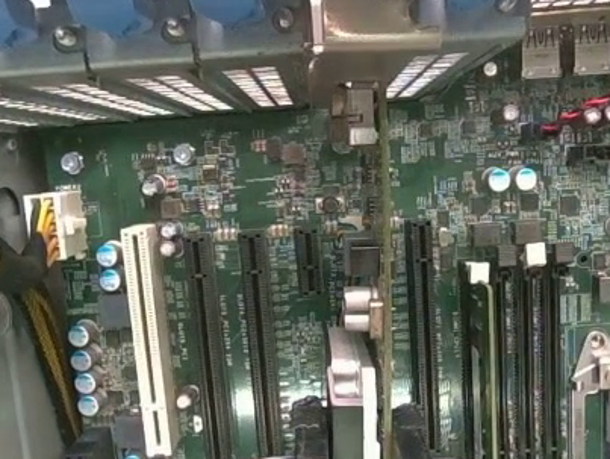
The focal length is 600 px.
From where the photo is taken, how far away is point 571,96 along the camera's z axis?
0.705 feet

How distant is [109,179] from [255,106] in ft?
0.209

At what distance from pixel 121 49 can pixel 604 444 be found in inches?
8.83

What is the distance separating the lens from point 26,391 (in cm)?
21.1

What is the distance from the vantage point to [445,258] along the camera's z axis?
0.729ft

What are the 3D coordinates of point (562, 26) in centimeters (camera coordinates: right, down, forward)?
(8.6, -6.7, 19.6)

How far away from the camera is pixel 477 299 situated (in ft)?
0.678

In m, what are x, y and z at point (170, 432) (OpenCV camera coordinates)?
(-0.050, 0.076, 0.221)

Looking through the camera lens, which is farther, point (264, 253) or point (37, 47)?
point (264, 253)

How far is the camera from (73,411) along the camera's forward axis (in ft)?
0.752

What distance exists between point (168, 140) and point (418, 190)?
94 mm

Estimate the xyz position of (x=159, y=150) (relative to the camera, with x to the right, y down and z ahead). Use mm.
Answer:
(-53, -29, 222)

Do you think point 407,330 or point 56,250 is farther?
point 407,330

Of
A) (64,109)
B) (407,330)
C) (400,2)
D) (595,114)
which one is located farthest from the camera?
(407,330)

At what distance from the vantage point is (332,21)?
0.354ft

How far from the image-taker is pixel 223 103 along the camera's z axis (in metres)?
0.190

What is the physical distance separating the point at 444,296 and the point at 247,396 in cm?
8.5

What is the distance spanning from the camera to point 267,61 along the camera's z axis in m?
0.118

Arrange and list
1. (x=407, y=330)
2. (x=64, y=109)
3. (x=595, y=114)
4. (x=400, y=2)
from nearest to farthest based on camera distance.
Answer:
(x=400, y=2), (x=64, y=109), (x=595, y=114), (x=407, y=330)

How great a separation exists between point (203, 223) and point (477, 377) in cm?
11.9

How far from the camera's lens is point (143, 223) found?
0.739 feet

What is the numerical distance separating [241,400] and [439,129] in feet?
0.418

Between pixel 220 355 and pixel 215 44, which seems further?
pixel 220 355
